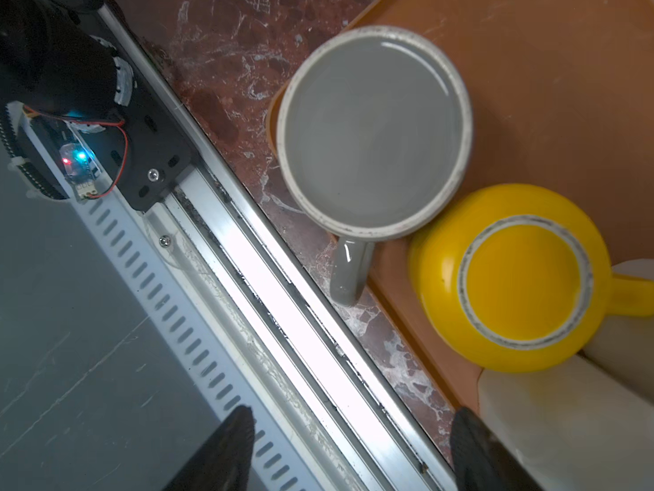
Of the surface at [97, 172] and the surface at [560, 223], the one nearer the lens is the surface at [560, 223].
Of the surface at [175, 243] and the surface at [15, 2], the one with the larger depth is the surface at [175, 243].
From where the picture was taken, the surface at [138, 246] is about 26.9 cm away.
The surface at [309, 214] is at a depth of 12.2 cm.
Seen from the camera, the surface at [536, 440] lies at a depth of 14.1 cm.
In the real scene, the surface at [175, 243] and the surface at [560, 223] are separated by 26.5 cm, point to point.
